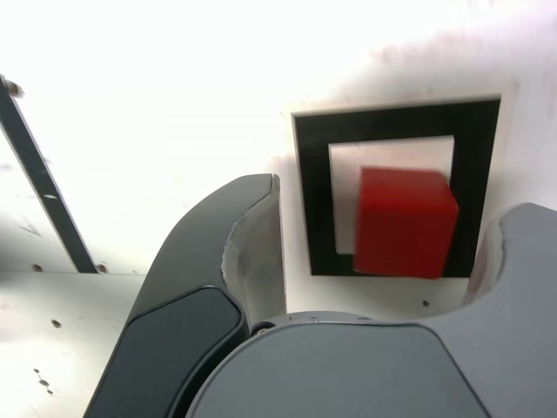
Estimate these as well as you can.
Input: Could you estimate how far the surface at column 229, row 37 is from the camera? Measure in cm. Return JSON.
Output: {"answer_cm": 16.5}
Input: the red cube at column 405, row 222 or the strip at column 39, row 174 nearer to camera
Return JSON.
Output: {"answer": "red cube"}
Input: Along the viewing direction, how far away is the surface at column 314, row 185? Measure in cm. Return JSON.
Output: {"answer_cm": 19.3}
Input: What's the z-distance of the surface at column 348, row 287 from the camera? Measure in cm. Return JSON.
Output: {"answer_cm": 22.5}
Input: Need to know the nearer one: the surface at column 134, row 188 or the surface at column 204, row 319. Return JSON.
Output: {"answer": "surface at column 204, row 319"}
